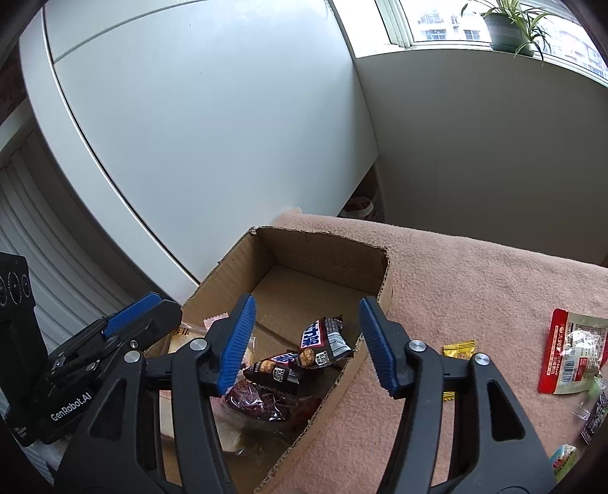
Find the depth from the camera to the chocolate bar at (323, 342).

6.3 in.

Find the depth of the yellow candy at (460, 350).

5.7 in.

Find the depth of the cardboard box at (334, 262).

9.0 in.

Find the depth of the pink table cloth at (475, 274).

7.4 in.

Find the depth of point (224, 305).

9.7 in.

